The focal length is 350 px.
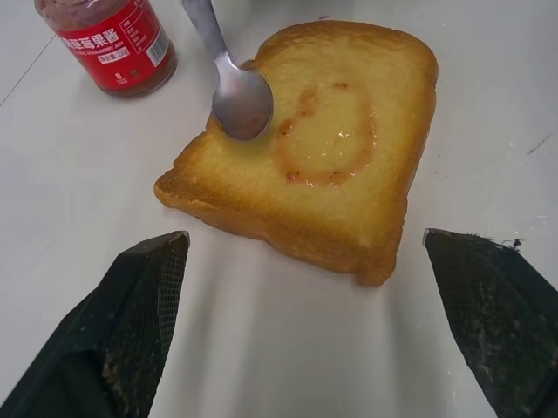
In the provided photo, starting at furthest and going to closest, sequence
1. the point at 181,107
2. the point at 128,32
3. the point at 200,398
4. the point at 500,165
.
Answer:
the point at 181,107 → the point at 128,32 → the point at 500,165 → the point at 200,398

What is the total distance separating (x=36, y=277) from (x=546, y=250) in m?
0.23

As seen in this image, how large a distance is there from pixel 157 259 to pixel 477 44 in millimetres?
208

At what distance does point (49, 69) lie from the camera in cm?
25.9

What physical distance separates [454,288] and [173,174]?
0.12 m

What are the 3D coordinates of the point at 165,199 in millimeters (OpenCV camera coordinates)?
(-53, -5, 161)

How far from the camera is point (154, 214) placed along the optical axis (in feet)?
0.59

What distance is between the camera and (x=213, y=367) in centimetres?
13.9

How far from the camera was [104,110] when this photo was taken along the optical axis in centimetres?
22.5

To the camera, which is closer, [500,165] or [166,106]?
[500,165]

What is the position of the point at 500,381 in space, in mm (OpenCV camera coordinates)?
(45, 35, 69)

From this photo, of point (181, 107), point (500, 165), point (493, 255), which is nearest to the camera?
point (493, 255)

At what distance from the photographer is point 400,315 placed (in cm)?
13.5

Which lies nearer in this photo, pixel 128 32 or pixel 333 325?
pixel 333 325

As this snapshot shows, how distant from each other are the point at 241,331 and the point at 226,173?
0.227 feet

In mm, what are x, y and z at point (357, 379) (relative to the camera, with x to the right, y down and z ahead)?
(29, 63, 128)

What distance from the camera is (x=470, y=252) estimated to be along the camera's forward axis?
0.257 ft

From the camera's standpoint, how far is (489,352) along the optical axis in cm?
7.2

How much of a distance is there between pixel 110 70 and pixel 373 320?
0.20 meters

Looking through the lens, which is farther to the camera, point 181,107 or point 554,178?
point 181,107

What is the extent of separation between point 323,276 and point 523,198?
93 mm

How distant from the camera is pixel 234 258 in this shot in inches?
6.28

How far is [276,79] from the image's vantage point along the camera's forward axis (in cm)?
17.8
